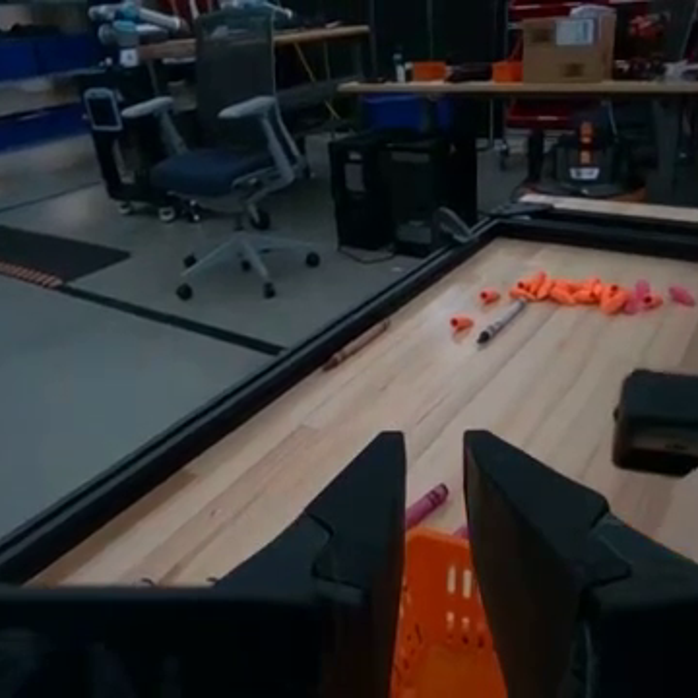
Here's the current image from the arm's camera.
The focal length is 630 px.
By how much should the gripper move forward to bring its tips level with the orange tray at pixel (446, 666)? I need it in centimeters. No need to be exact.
11 cm more.
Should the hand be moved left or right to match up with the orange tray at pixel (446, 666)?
I'd say right.
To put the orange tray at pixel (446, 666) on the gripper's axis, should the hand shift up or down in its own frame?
You'd move down.
